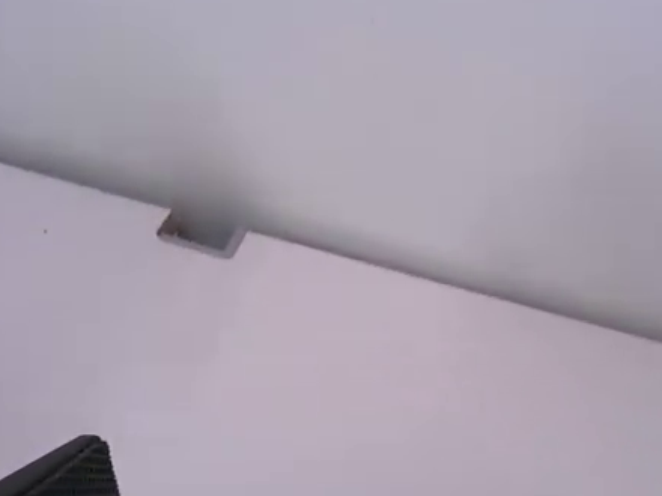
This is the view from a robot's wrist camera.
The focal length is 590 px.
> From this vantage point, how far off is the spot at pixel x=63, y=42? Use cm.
42.6 cm
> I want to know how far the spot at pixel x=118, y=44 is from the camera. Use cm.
41.1 cm
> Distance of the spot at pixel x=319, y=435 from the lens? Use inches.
14.7 in
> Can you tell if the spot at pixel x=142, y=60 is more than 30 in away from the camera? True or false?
False
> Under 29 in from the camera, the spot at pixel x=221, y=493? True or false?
True
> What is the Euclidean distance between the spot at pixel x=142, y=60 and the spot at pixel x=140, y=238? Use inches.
5.3 in
